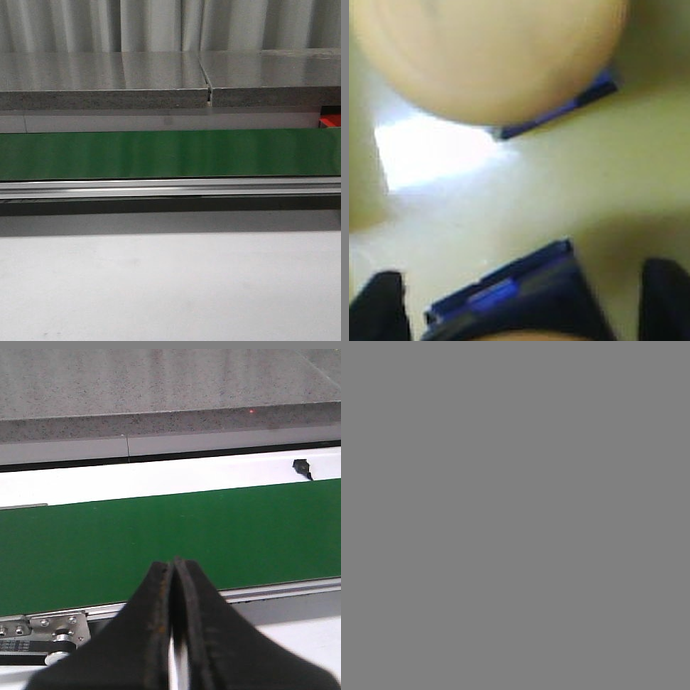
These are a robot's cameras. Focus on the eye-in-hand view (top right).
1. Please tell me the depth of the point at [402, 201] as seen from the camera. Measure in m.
I'd say 0.180 m.
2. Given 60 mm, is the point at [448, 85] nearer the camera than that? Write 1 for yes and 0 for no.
0
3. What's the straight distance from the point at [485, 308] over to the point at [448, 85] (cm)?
Straight line: 3.8 cm.
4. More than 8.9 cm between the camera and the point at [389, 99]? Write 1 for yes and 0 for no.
1
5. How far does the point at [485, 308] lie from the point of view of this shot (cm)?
Approximately 12.2 cm.
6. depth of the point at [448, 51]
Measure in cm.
It's 10.3 cm away.
